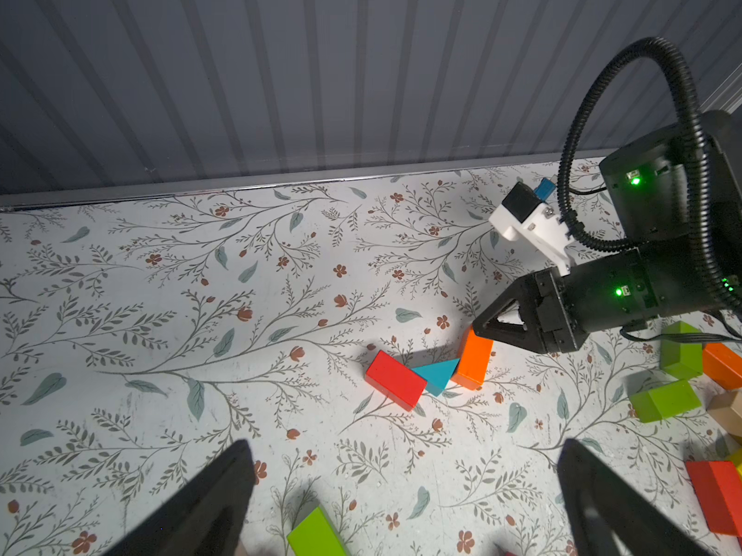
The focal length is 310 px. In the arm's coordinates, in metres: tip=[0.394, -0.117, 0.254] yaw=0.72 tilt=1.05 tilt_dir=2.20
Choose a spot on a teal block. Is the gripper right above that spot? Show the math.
Teal block: pixel (437, 373)
Going straight down, the gripper lands at: (365, 481)
Gap right in the image: about 0.067 m
Gap up in the image: about 0.087 m
Image right, in the arm's axes = (cos(yaw), sin(yaw)) = (cos(0.72), sin(0.72)) = (0.752, 0.659)
Image up, in the arm's axes = (-sin(yaw), cos(yaw)) = (-0.659, 0.752)
Move = gap right * image right + gap up * image up = 0.067 * (0.752, 0.659) + 0.087 * (-0.659, 0.752) = (-0.007, 0.110) m
Target = tip + move = (0.394, -0.117) + (-0.007, 0.110) = (0.387, -0.007) m
Length of the move = sqrt((-0.007)^2 + 0.110^2) = 0.110 m
Lined up (within 0.02 m)? 0.110 >= 0.02, so no
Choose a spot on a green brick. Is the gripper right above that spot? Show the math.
Green brick: pixel (668, 400)
Going straight down, the gripper lands at: (365, 481)
Gap right in the image: about 0.333 m
Gap up in the image: about 0.070 m
Image right, in the arm's axes = (cos(yaw), sin(yaw)) = (cos(0.72), sin(0.72)) = (0.752, 0.659)
Image up, in the arm's axes = (-sin(yaw), cos(yaw)) = (-0.659, 0.752)
Move = gap right * image right + gap up * image up = 0.333 * (0.752, 0.659) + 0.070 * (-0.659, 0.752) = (0.204, 0.272) m
Target = tip + move = (0.394, -0.117) + (0.204, 0.272) = (0.598, 0.155) m
Length of the move = sqrt(0.204^2 + 0.272^2) = 0.340 m
Lined up (within 0.02 m)? 0.340 >= 0.02, so no
